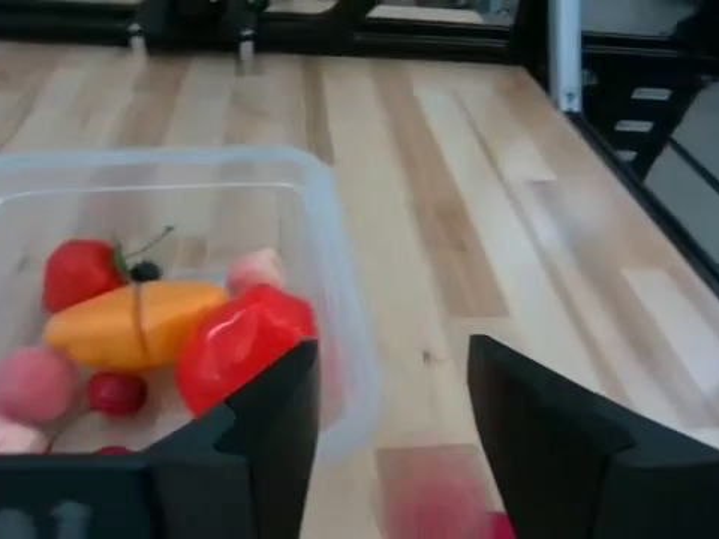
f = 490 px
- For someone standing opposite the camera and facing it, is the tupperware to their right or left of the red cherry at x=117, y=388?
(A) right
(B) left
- B
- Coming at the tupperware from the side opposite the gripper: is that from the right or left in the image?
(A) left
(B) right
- A
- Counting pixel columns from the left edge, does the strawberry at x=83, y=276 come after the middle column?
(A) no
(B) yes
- A
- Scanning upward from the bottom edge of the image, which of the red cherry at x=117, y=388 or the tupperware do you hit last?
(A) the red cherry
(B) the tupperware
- B
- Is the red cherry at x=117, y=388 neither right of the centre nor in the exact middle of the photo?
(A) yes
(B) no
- A
